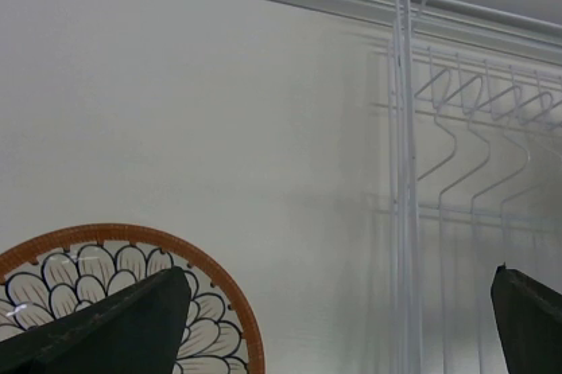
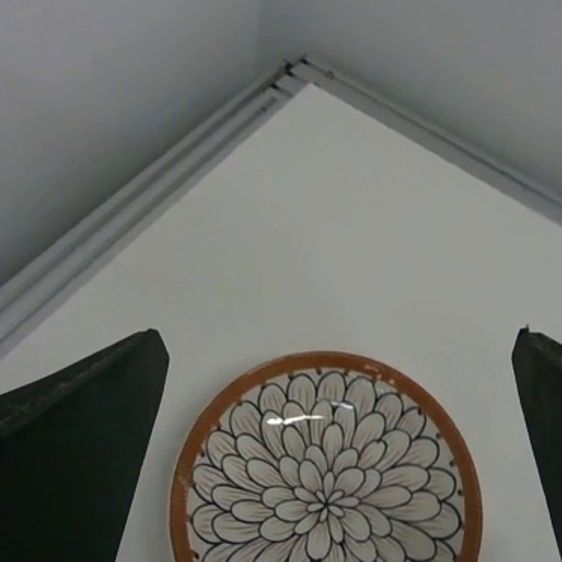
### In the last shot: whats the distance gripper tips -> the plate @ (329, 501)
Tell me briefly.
About 29.1 cm from the plate @ (329, 501).

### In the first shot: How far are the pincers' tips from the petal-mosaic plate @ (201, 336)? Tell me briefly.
The gap is 25.5 cm.

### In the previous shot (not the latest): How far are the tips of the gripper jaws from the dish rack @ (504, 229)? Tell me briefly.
36.9 cm.

